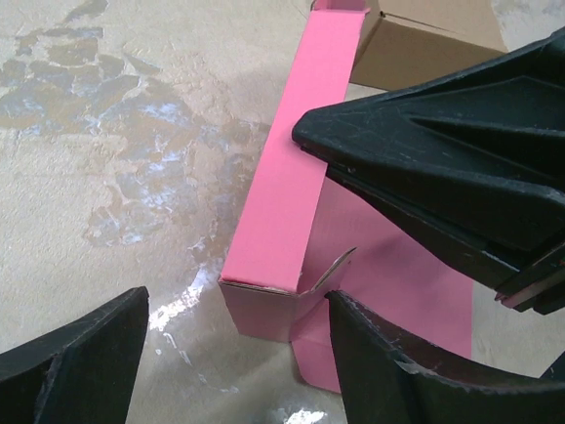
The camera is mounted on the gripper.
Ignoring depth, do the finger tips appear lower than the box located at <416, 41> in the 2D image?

yes

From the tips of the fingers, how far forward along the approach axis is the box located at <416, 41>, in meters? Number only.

0.166

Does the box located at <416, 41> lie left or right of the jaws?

right

